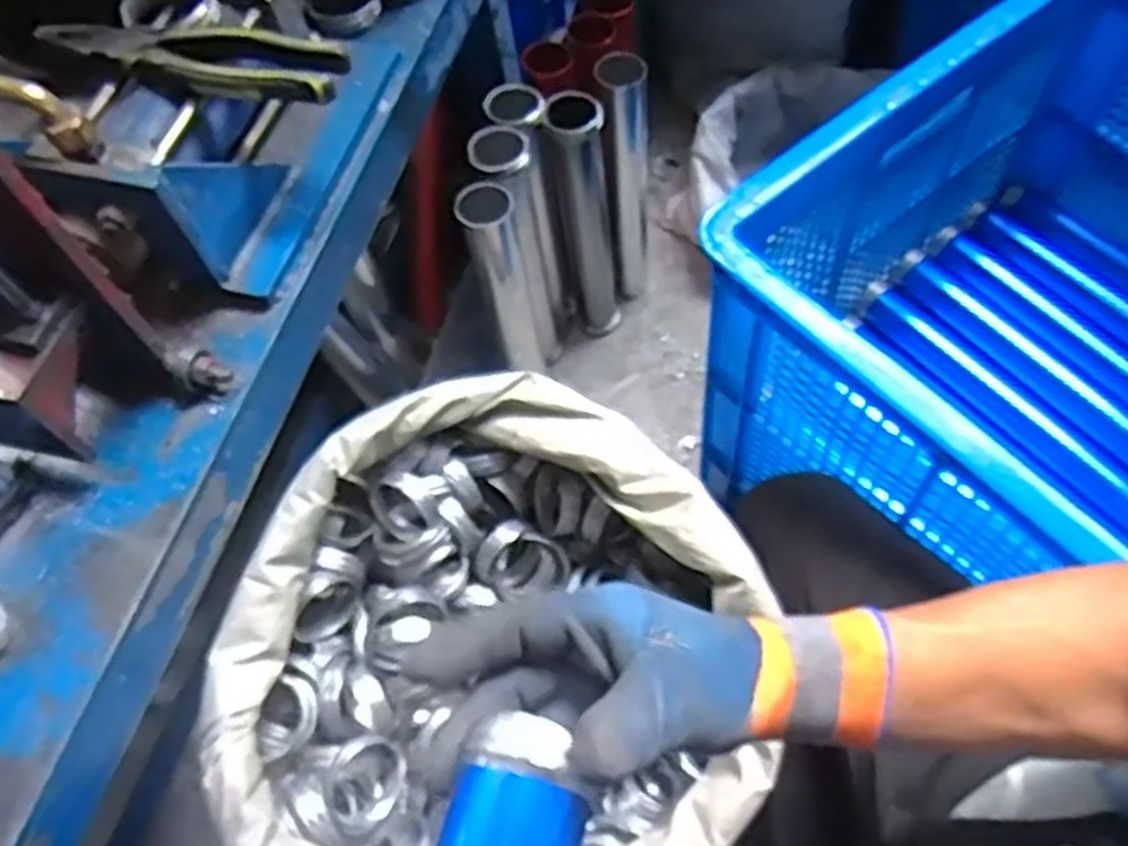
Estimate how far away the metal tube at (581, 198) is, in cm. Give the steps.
Edges: (569, 90), (592, 336)
Real size across the view: about 28.2 cm
Apparent size = sqrt((592 - 569)^2 + (336 - 90)^2) = 247 px
Focal length: about 900 px
Distance = focal length * real size / apparent size = 900 * 28.2 / 247 = 102.8 cm
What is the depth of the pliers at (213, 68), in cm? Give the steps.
Edges: (39, 42), (349, 72)
Real size across the view: about 20.1 cm
Apparent size = sqrt((349 - 39)^2 + (72 - 42)^2) = 311 px
Distance = focal length * real size / apparent size = 900 * 20.1 / 311 = 58.2 cm
